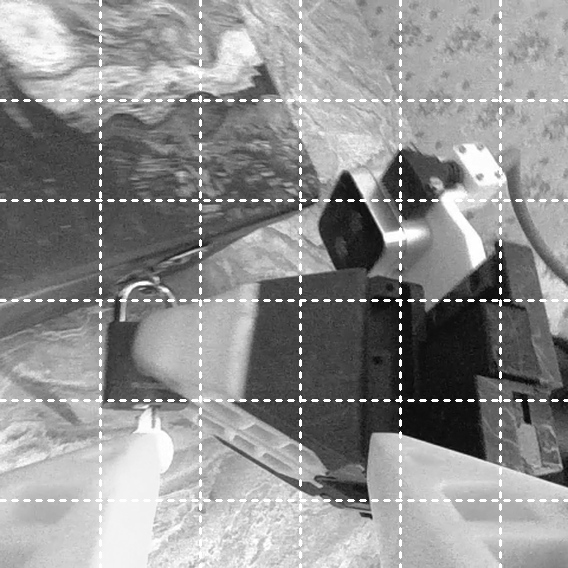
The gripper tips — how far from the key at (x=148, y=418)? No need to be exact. That's about 5 cm.
